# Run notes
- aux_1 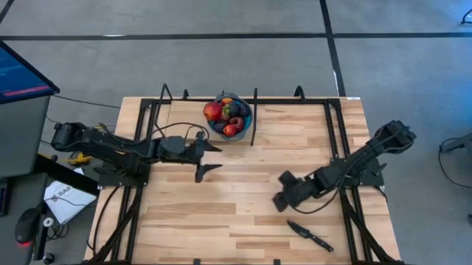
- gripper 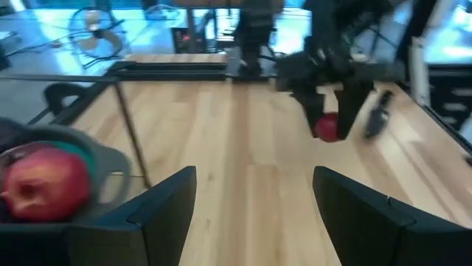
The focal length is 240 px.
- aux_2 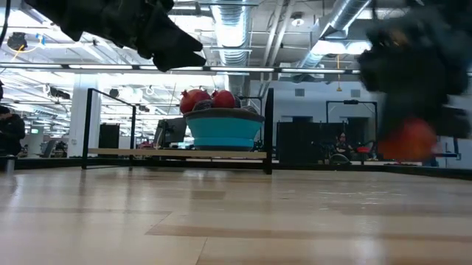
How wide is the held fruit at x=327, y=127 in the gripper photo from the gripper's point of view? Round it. Approximately 0.03 m
